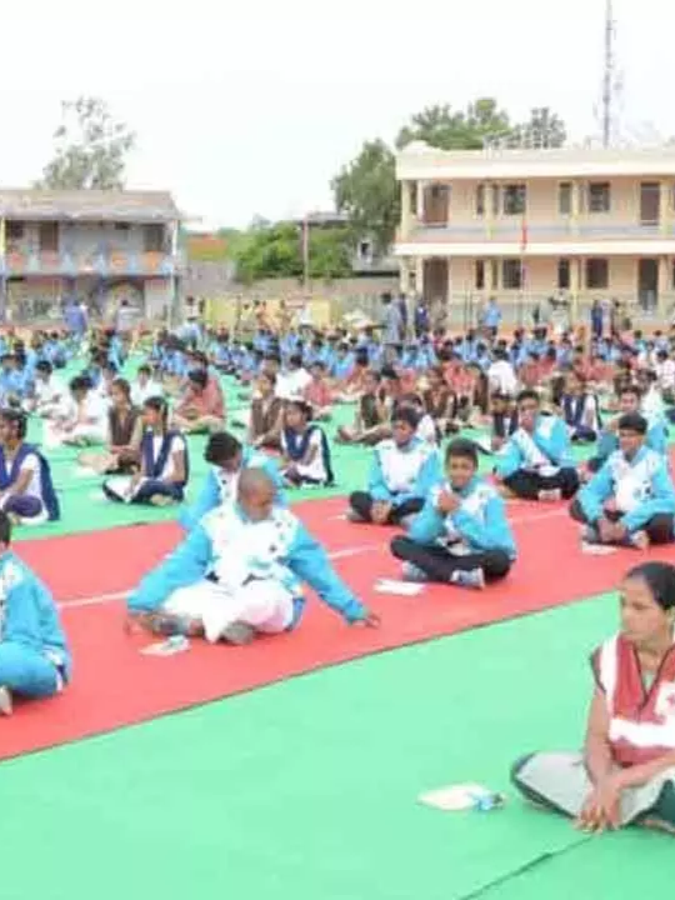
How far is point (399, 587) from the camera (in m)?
9.625
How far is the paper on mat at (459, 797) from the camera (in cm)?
563.3
